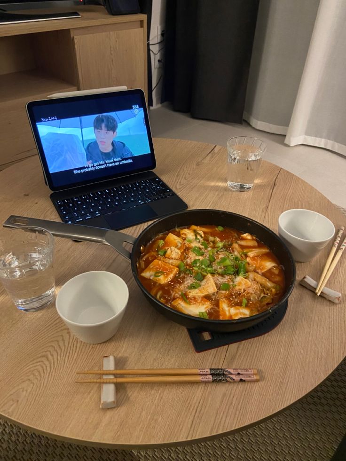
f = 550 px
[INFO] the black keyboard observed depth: 0.99 meters
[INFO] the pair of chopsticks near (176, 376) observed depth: 0.70 meters
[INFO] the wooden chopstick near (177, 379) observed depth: 0.69 meters
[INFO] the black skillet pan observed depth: 0.87 meters
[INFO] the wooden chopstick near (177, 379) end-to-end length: 0.23 meters
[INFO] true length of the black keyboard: 0.20 meters
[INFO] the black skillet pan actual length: 0.45 meters
